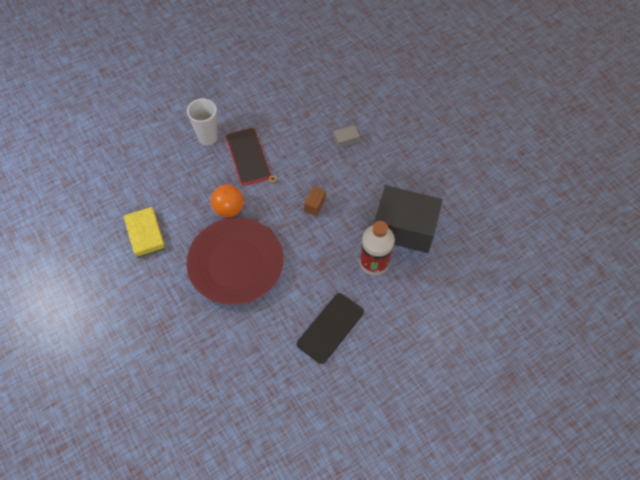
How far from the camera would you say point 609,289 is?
56.92 inches

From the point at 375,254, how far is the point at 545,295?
1.252 feet

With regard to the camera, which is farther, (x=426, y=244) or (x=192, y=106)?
(x=192, y=106)

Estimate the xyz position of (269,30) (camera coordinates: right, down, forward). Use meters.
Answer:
(-0.133, -0.553, 1.793)

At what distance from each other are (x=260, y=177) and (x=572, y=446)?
2.827 feet

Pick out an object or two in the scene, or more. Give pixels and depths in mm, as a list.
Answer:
- bottle (376, 248): 1360 mm
- plate (234, 261): 1466 mm

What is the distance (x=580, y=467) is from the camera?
50.08 inches

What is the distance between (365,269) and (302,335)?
19.8 centimetres

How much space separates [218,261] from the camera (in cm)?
146.5

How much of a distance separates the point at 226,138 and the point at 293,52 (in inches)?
12.62

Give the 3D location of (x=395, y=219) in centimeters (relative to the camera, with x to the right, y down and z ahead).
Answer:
(15.9, -4.3, 143.1)

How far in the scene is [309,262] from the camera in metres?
1.470

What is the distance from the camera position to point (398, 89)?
5.583ft

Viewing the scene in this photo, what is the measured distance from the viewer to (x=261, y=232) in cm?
148.6

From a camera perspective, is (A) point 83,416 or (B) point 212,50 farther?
(B) point 212,50

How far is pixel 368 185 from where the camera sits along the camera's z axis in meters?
1.566

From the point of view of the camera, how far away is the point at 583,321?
55.54 inches

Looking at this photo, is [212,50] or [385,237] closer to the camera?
[385,237]
